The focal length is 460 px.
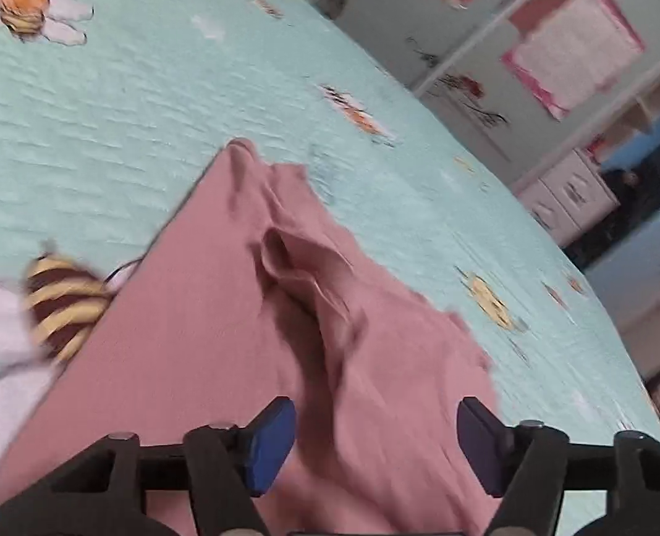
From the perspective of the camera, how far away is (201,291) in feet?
0.744

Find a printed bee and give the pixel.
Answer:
(55, 309)

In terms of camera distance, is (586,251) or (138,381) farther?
(586,251)

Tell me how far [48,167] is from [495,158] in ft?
7.302

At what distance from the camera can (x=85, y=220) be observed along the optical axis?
0.688 feet

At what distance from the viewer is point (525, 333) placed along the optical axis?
584 mm

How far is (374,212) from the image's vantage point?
0.471 meters

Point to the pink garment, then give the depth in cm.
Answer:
(235, 345), 22.1 cm

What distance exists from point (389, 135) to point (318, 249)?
1.645 feet

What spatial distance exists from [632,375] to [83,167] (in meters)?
1.275

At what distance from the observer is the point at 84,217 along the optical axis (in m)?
0.210

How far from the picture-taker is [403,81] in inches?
81.39

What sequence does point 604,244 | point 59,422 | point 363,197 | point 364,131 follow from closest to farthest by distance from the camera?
point 59,422 < point 363,197 < point 364,131 < point 604,244

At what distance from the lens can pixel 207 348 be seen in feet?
0.680

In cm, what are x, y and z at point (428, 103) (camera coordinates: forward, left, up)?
(208.4, -46.0, 80.0)

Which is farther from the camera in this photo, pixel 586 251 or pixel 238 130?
pixel 586 251

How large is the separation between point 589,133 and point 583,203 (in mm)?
386

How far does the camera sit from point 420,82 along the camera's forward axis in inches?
80.70

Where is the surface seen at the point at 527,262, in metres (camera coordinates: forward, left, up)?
(0.873, -0.399, 0.015)

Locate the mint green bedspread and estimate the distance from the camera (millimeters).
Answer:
[43, 123], 224 millimeters
